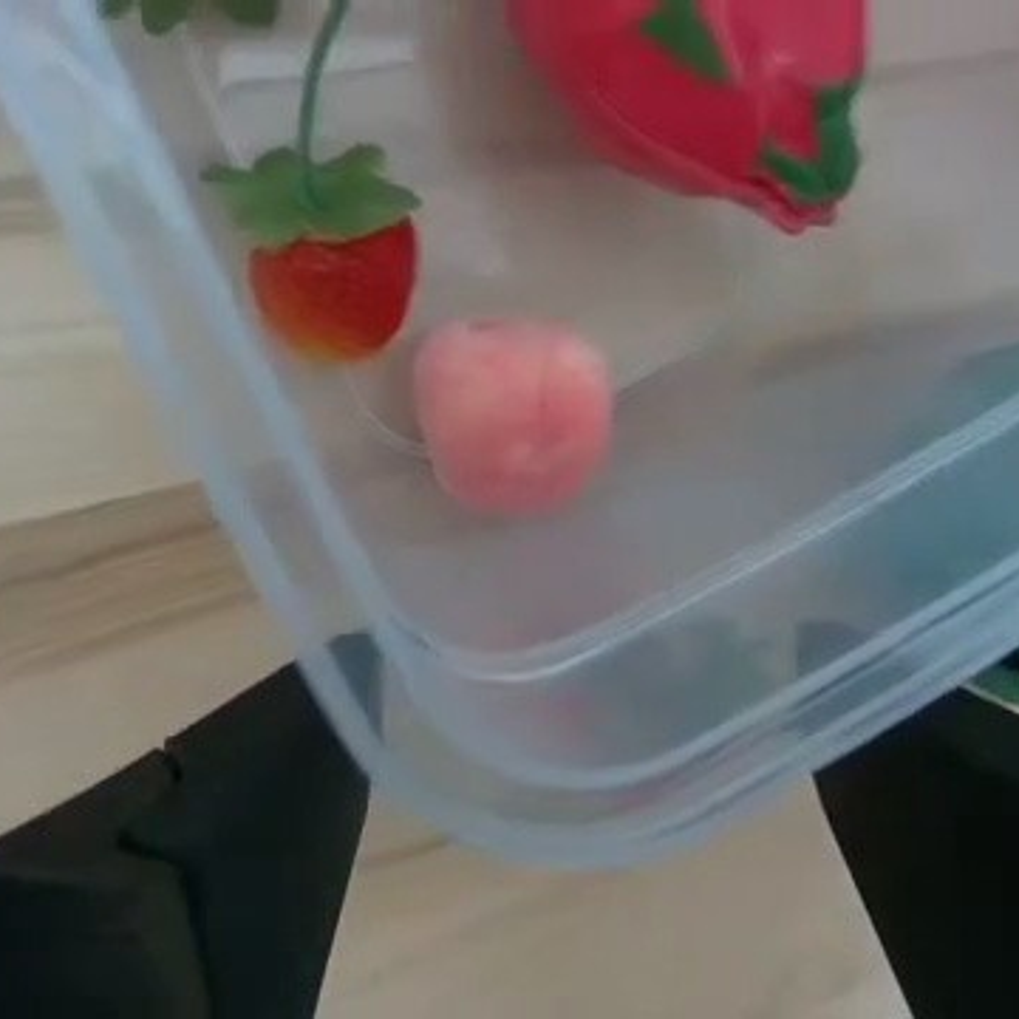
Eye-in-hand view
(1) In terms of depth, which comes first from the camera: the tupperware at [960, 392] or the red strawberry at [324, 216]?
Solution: the red strawberry
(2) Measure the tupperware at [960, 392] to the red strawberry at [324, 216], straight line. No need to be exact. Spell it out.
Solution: one hundred thirty-three millimetres
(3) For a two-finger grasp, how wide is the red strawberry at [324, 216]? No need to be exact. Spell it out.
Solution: twenty-five millimetres
